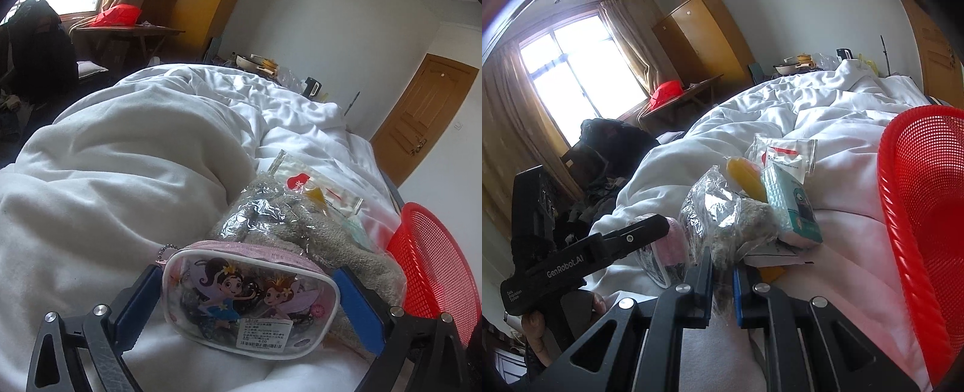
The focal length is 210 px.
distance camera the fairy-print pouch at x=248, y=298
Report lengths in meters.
~0.096 m
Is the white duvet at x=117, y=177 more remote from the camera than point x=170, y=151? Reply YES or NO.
NO
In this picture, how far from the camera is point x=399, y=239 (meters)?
~0.231 m
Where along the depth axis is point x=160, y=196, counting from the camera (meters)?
~0.149 m
